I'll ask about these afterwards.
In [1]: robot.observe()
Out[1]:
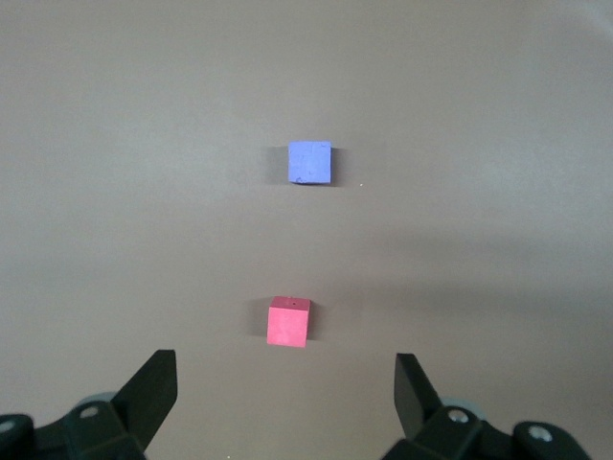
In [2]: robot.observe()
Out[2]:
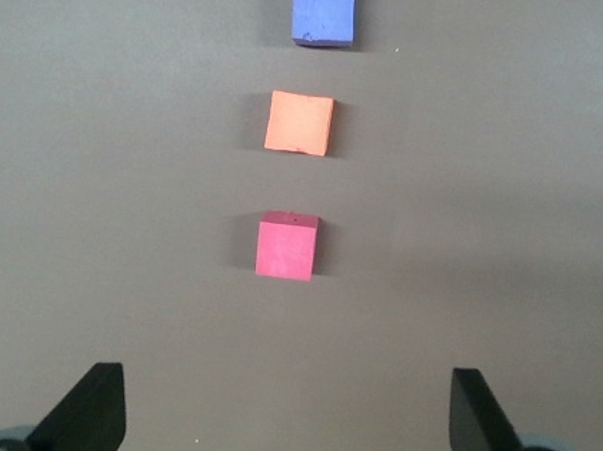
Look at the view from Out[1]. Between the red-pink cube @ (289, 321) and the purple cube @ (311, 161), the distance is 24 cm.
